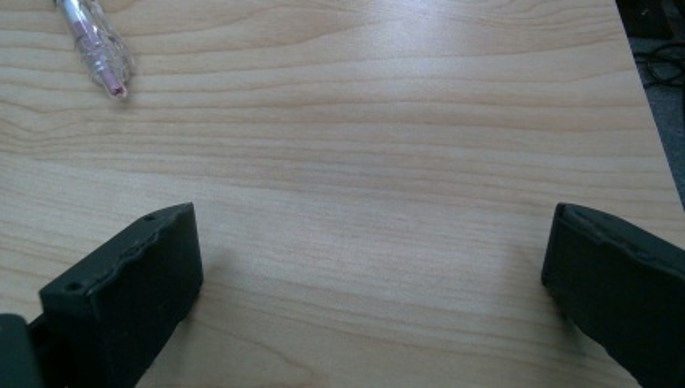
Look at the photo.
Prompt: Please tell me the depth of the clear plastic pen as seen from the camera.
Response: 0.124 meters

